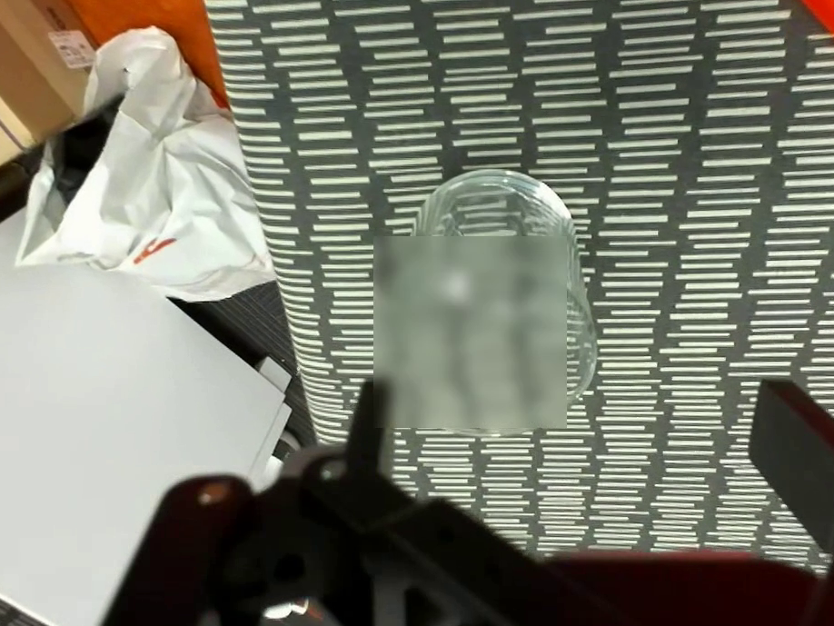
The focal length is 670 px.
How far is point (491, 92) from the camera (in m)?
0.28
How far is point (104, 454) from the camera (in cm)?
79.6
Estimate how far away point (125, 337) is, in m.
0.88
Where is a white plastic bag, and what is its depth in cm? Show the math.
Pixel: (160, 223)
Edge pixels: (142, 278), (187, 66)
Apparent size = sqrt((187 - 142)**2 + (278 - 66)**2) = 217 px
Actual size ~ 26.4 cm
Depth = focal length * actual size / apparent size = 670 * 26.4 / 217 = 81.5 cm
